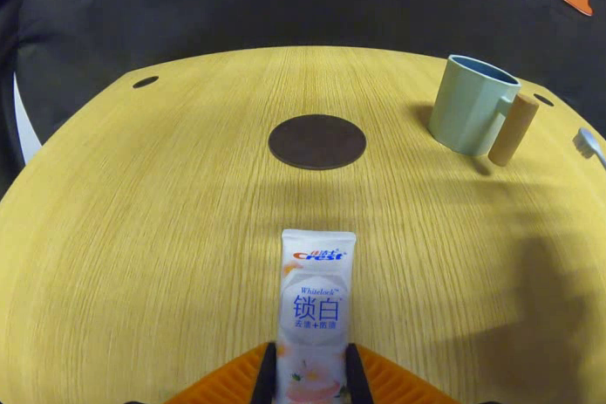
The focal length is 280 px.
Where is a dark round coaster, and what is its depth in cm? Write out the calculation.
Position in the image: (317, 142)
Endpoints: (268, 142), (365, 142)
Span in the image = 365 - 268 = 97 px
True span ≈ 9.6 cm
Distance = focal length · true span / span in the image = 280 · 9.6 / 97 = 27.7 cm
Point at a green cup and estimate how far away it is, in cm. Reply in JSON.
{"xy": [476, 92], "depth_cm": 18.6}
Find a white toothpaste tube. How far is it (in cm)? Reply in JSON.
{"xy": [317, 251], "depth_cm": 13.5}
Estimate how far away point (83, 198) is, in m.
0.23
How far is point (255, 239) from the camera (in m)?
0.20
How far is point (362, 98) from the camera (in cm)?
32.1
